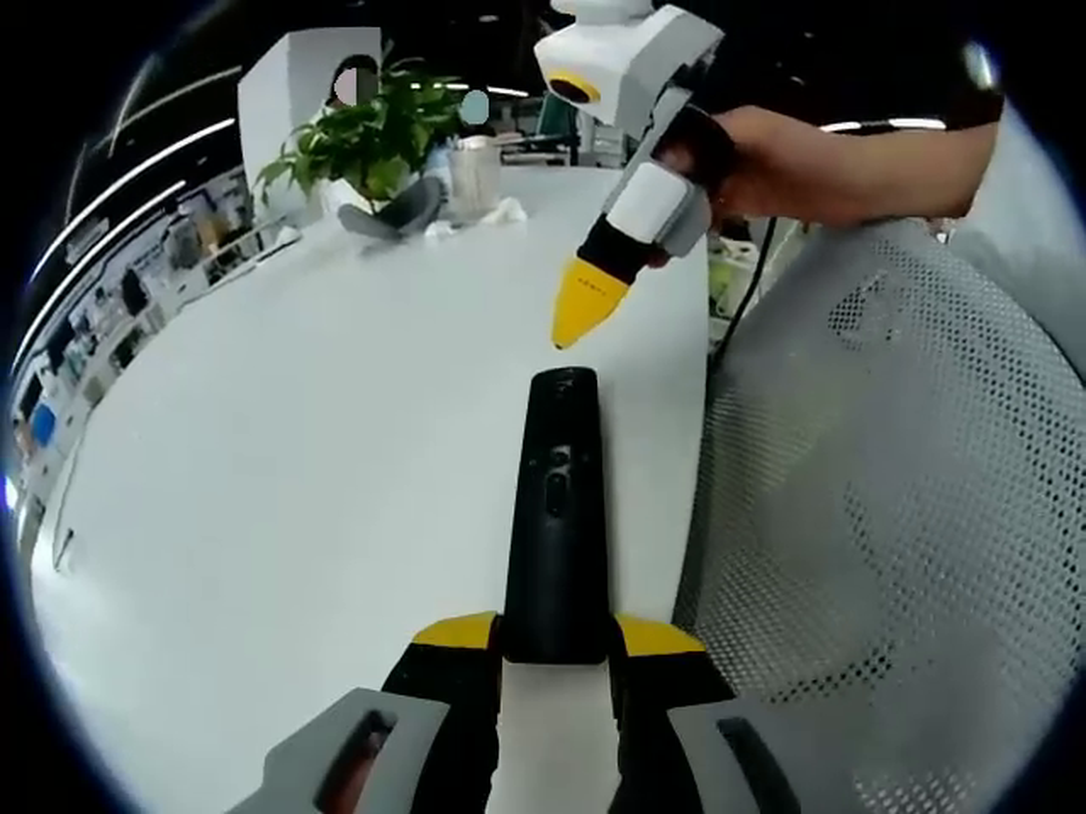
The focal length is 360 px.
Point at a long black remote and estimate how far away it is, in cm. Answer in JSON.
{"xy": [555, 619], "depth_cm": 10.3}
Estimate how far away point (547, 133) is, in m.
1.142
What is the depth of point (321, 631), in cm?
11.2
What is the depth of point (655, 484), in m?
0.166
